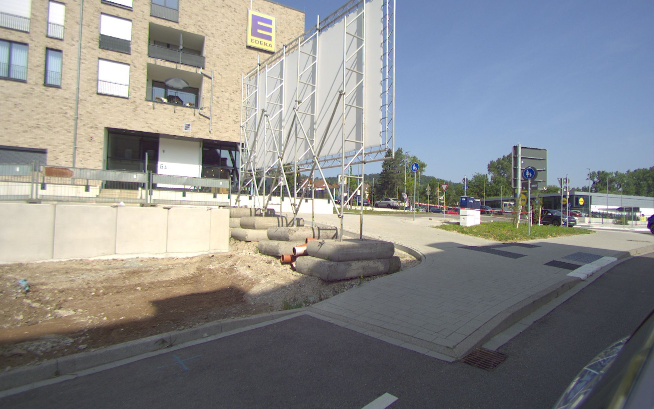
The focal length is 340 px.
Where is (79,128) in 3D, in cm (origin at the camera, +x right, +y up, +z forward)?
(-1636, 466, 2278)

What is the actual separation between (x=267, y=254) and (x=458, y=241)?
239 inches

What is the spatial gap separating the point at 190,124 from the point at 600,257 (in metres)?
25.4

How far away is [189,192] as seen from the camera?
22.7m

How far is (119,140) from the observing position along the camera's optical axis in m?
33.2

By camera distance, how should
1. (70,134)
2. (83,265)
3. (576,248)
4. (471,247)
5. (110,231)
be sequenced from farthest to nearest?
(70,134) > (576,248) > (471,247) > (110,231) > (83,265)

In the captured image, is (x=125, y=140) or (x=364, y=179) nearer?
(x=364, y=179)

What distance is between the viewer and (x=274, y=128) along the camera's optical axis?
30.8 feet

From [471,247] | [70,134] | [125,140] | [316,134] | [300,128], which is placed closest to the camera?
[316,134]

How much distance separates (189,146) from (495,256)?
25337 mm

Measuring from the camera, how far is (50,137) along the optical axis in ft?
72.3

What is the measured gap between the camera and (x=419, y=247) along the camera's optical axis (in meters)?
8.95

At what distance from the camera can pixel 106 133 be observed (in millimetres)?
24877

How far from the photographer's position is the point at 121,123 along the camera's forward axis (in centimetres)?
2389

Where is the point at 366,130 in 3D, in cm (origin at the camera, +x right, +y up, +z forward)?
(90, 140, 704)

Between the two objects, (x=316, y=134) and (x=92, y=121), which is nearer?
(x=316, y=134)

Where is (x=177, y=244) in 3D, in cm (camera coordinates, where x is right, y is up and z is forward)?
(-334, -98, 777)

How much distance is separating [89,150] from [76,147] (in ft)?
2.45

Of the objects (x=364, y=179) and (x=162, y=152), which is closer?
(x=364, y=179)

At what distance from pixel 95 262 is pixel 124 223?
0.92 meters

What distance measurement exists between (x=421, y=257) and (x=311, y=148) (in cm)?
377

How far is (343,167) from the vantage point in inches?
259

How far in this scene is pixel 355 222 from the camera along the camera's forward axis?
12.7 meters
